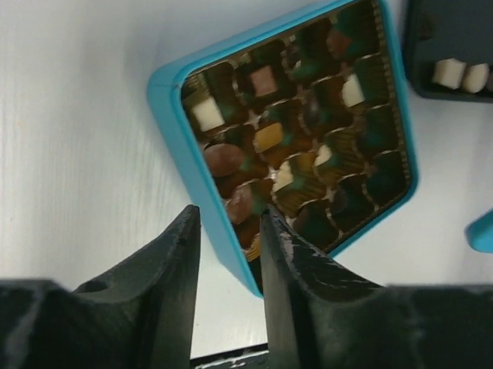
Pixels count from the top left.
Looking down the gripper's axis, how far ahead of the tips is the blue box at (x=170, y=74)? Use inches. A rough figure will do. 4
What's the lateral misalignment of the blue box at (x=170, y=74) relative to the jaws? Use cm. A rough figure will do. left: 4
